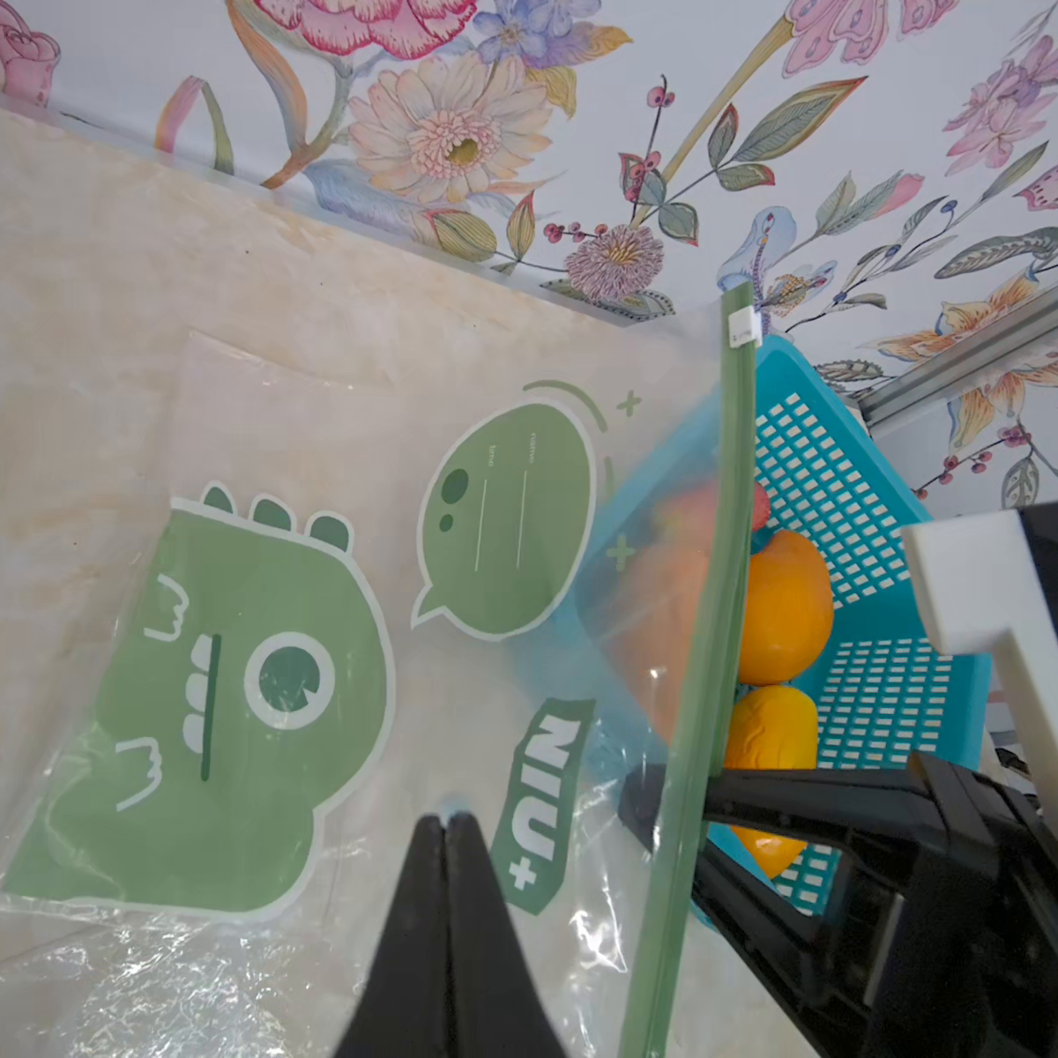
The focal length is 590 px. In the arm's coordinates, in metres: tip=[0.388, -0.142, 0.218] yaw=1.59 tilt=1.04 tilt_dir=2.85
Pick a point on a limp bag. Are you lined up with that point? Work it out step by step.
Limp bag: pixel (353, 721)
Where the gripper would land if lowered straight down: (229, 853)
Gap right in the image ~ 0.051 m
Gap up in the image ~ 0.056 m
Image right, in the arm's axes = (cos(yaw), sin(yaw)) = (cos(1.59), sin(1.59)) = (-0.019, 1.000)
Image up, in the arm's axes = (-sin(yaw), cos(yaw)) = (-1.000, -0.019)
Move = gap right * image right + gap up * image up = 0.051 * (-0.019, 1.000) + 0.056 * (-1.000, -0.019) = (-0.057, 0.050) m
Target = tip + move = (0.388, -0.142) + (-0.057, 0.050) = (0.331, -0.092) m
Distance to move = sqrt((-0.057)**2 + 0.050**2) = 0.076 m
Lined up (within 0.02 m)? 0.076 >= 0.02, so no
